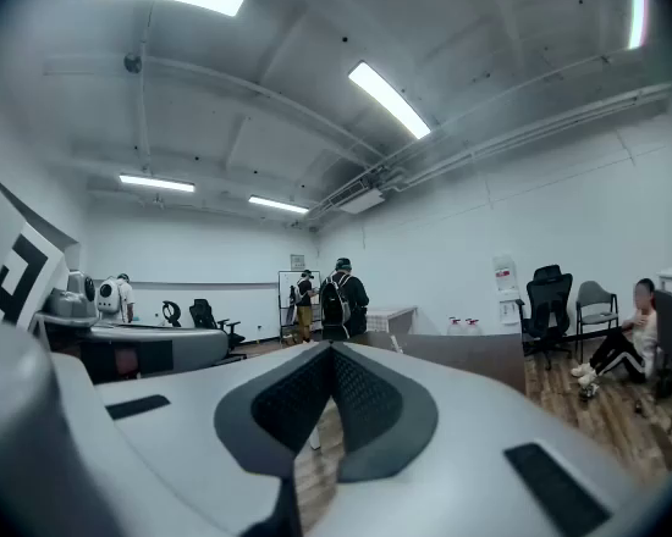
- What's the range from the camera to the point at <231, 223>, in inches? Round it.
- Somewhere near 169 in.
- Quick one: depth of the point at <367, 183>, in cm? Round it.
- Approximately 336 cm.
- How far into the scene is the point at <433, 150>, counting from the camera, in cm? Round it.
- 280 cm from the camera.
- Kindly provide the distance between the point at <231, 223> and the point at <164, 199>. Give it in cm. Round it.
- It comes to 173 cm.
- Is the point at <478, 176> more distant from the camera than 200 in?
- no
